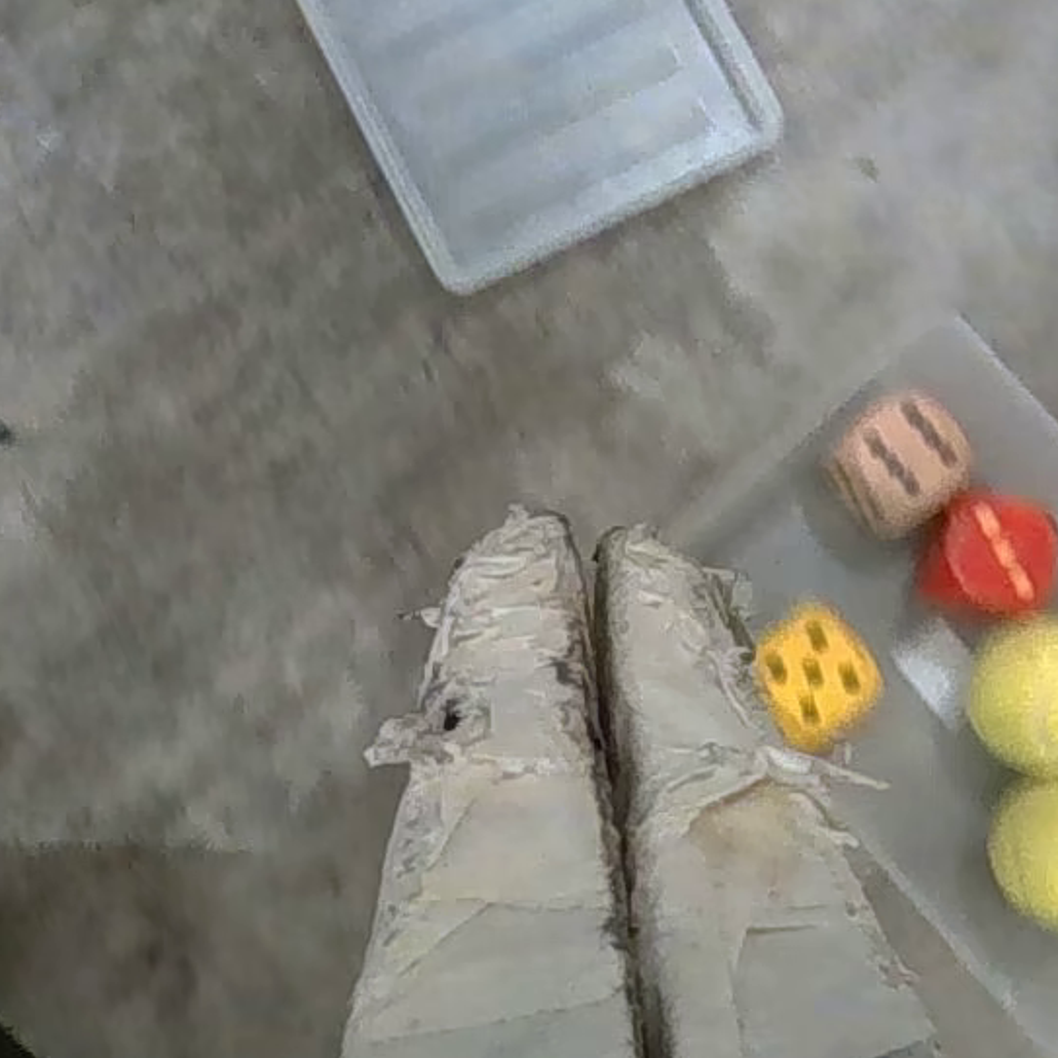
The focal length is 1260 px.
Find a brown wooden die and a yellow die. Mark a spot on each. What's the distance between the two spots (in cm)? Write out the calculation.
Brown wooden die: at (901, 462), depth ≈ 53.4 cm
Yellow die: at (813, 657), depth ≈ 52.8 cm
Offset across the image ≈ 9.1 cm
Depth offset = 53.4 - 52.8 = 0.6 cm
Straight-line distance = √(offset across the image² + depth offset²) = √(9.1² + 0.6²) = 9.1 cm
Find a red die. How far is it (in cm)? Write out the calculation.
Position in the image: (994, 550)
Edge pixels: (978, 614), (1008, 495)
Span in the image = √((1008 - 978)² + (614 - 495)²) = 123 px
Real span ≈ 5.2 cm
Depth = focal length × real span / span in the image = 1260 × 5.2 / 123 = 53.3 cm
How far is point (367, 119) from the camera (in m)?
0.607
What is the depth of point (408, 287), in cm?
60.4
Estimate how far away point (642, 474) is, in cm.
59.1
